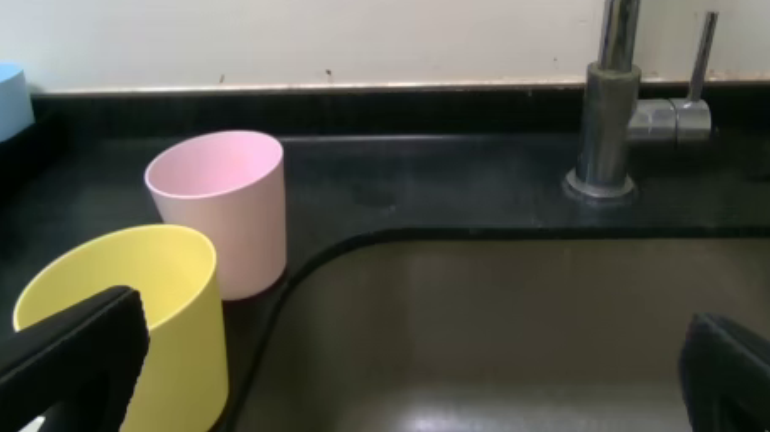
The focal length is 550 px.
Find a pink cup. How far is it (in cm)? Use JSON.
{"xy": [233, 169], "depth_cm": 33.9}
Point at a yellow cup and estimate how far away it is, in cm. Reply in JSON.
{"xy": [154, 257], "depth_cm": 26.4}
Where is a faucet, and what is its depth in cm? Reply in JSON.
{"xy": [669, 120], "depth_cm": 37.8}
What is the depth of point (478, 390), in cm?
41.3
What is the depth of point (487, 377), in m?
0.42
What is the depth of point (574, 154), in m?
0.46
